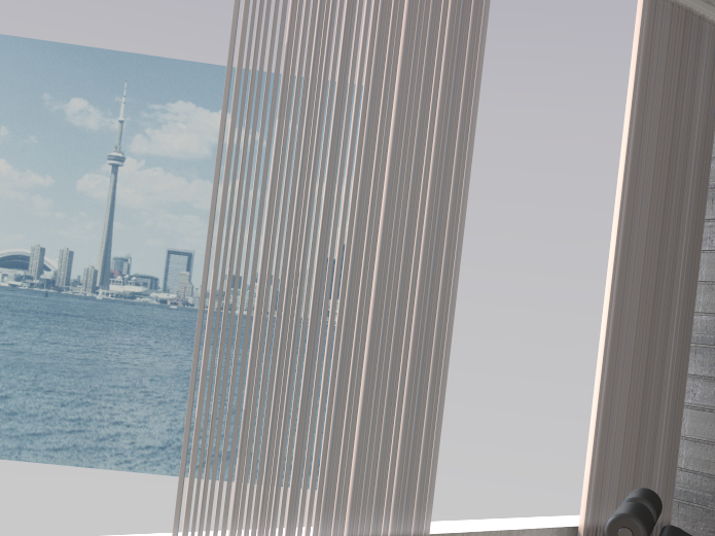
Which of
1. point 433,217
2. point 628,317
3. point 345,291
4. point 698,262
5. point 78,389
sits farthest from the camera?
point 78,389

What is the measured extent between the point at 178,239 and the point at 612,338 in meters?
29.1

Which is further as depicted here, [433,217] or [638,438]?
[638,438]

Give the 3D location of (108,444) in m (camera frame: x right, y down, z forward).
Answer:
(-8.76, 6.22, 31.60)

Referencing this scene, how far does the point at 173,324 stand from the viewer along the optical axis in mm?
32094

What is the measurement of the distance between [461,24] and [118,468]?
30.5 m

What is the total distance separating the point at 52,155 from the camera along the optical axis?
31.9 metres

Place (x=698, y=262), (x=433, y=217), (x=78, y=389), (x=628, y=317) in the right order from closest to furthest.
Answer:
(x=433, y=217) < (x=628, y=317) < (x=698, y=262) < (x=78, y=389)

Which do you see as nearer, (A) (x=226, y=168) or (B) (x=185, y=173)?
(A) (x=226, y=168)

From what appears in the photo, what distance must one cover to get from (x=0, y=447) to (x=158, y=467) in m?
5.50

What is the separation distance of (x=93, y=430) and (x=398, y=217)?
30.3 meters

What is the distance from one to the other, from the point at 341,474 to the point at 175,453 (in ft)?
98.1

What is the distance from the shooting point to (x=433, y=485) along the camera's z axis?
3.51 meters

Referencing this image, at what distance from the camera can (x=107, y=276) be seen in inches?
1256

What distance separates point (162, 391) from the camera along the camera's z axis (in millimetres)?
31937

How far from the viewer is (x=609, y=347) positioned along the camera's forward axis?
13.6 feet

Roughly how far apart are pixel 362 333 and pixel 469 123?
94cm

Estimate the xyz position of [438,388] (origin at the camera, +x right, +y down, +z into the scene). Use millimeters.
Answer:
(313, 465, 3513)

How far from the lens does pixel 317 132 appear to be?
319 centimetres

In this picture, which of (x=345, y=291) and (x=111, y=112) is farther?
(x=111, y=112)

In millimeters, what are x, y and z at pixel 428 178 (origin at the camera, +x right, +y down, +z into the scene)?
(265, -335, 3458)

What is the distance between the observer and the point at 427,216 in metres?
3.48

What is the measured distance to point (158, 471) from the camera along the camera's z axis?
31.8 metres
